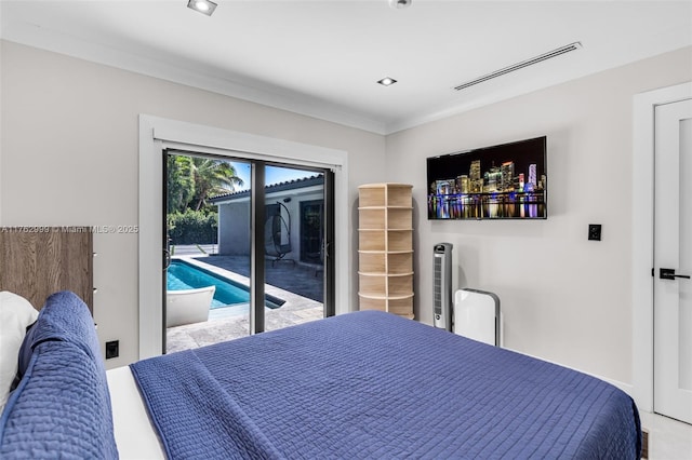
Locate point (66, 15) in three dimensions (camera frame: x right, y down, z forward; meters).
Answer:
(-1.68, -1.29, 1.96)

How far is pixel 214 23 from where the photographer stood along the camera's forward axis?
2043 millimetres

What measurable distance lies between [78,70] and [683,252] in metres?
4.25

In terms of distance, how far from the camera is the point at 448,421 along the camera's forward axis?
3.44 feet

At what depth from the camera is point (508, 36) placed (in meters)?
2.19

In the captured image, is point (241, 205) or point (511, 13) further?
point (241, 205)

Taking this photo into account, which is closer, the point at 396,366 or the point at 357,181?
the point at 396,366

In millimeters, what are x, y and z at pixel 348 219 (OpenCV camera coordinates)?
(31, -118, 3748)

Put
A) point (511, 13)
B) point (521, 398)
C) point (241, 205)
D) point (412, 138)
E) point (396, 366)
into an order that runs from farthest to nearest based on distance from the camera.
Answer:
1. point (412, 138)
2. point (241, 205)
3. point (511, 13)
4. point (396, 366)
5. point (521, 398)

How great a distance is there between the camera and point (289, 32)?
215 cm

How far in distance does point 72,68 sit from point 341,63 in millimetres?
1858

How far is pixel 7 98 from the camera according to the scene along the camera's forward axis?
2008 millimetres

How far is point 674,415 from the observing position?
220cm

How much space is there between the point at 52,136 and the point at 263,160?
4.99 ft

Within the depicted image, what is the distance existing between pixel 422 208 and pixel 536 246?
4.16 ft

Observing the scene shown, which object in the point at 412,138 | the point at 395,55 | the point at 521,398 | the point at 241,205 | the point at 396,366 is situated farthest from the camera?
the point at 412,138

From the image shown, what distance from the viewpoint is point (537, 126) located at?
9.29 feet

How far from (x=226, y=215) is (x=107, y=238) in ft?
3.09

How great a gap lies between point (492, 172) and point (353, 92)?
151 cm

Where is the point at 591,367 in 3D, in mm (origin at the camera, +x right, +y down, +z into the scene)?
(1917, 1074, 2543)

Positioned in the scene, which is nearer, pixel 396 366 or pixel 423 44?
pixel 396 366

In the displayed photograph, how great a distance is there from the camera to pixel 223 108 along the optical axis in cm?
286

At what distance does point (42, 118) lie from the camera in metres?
2.11
